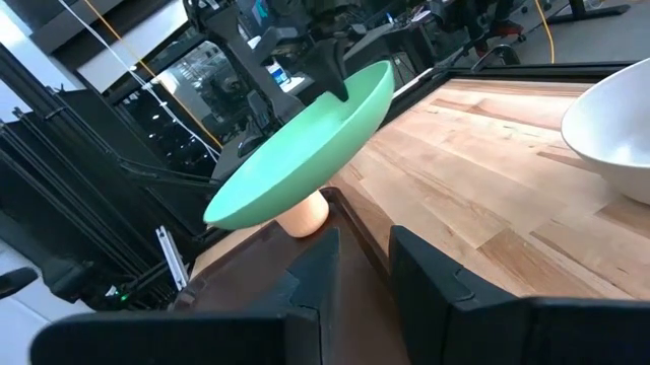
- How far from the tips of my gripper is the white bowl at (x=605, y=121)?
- The straight-line distance between the gripper tips and the white bowl is 33.0 cm.
